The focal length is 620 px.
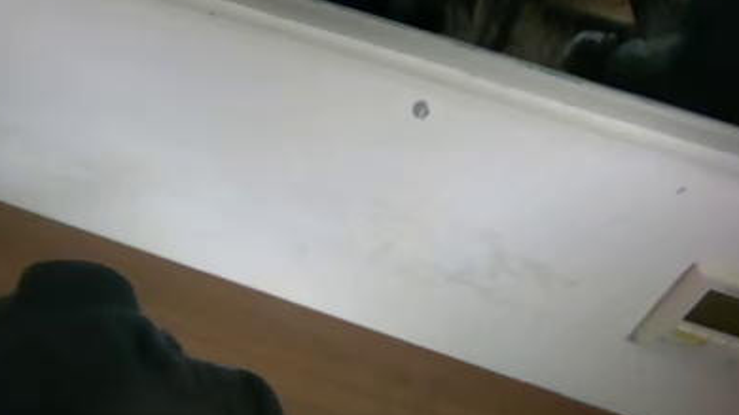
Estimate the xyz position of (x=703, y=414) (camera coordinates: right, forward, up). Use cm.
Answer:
(42.9, 84.8, -27.0)

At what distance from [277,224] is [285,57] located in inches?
8.71

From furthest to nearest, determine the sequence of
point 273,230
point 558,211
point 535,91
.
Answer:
point 273,230 > point 558,211 > point 535,91

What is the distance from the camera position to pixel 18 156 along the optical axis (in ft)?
2.56

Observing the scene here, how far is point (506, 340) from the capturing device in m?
0.83

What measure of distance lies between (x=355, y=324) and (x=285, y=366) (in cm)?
13.3

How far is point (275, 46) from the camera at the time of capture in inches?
25.47

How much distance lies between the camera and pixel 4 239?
0.78 meters

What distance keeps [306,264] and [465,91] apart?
0.31m

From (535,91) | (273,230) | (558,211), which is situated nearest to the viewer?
(535,91)

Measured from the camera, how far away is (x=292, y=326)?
0.82 meters

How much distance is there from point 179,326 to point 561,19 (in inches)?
21.92

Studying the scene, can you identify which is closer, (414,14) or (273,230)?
(414,14)

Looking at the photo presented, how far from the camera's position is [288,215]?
2.514ft

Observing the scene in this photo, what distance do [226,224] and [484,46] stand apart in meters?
0.38

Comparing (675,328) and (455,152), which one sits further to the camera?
(675,328)

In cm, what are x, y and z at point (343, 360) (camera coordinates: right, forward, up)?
(-3.4, 79.7, -20.1)

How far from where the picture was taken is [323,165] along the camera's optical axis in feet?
2.36

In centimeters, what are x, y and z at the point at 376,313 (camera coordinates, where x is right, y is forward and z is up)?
(0.7, 83.9, -14.5)

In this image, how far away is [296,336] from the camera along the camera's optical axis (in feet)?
2.65

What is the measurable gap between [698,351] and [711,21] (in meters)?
0.38

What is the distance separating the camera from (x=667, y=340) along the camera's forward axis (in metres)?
0.78
